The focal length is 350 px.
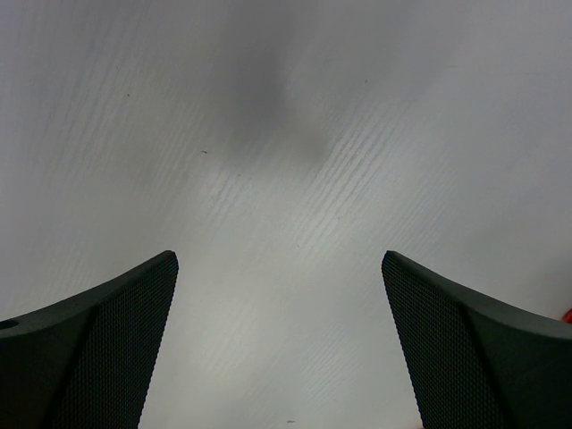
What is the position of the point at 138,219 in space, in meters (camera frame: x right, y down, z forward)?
(-0.078, 0.002, 0.184)

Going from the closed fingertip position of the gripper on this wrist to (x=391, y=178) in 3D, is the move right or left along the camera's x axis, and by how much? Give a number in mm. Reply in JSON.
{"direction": "right", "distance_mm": 60}

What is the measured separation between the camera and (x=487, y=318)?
0.080 meters

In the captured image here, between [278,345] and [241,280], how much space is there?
2.62 inches

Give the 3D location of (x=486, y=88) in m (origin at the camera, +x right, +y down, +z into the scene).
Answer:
(0.097, -0.062, 0.169)

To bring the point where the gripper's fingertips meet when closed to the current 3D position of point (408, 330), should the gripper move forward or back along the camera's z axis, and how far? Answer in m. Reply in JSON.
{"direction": "back", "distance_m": 0.024}

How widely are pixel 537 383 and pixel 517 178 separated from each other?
0.557 feet

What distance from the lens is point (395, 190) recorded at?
19.4 cm

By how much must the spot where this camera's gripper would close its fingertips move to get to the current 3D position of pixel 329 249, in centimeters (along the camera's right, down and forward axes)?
(2.9, 0.2, 6.0)

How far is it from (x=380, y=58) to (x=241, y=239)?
11.5 centimetres

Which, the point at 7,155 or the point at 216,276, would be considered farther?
the point at 216,276

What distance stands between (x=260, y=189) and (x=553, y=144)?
0.162 meters

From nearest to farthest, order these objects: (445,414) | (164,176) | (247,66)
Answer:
(445,414) < (247,66) < (164,176)

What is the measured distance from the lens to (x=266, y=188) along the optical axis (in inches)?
7.22

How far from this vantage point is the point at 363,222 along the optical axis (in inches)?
7.95

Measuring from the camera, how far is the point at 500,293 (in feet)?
0.820

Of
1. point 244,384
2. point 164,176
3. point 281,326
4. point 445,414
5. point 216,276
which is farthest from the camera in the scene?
point 244,384

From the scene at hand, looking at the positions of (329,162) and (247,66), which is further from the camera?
(329,162)

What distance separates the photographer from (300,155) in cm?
17.6

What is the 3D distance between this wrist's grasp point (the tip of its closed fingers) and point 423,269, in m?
0.058

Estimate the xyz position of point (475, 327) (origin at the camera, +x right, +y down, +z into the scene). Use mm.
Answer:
(45, 26, 82)

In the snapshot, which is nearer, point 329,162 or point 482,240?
point 329,162

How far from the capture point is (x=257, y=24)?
0.144 meters

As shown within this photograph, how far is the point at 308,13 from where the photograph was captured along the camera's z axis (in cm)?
14.4

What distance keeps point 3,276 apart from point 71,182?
0.076 meters

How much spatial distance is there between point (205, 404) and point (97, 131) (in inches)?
8.73

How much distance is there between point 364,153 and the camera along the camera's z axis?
179 mm
